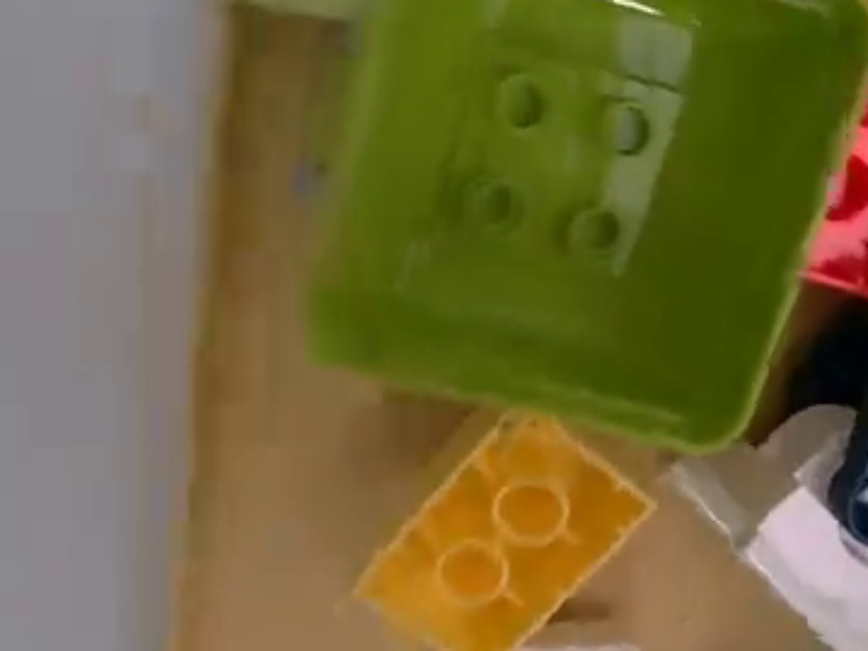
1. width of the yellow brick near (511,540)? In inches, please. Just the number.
1.2
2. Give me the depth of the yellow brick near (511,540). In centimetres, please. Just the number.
16.8
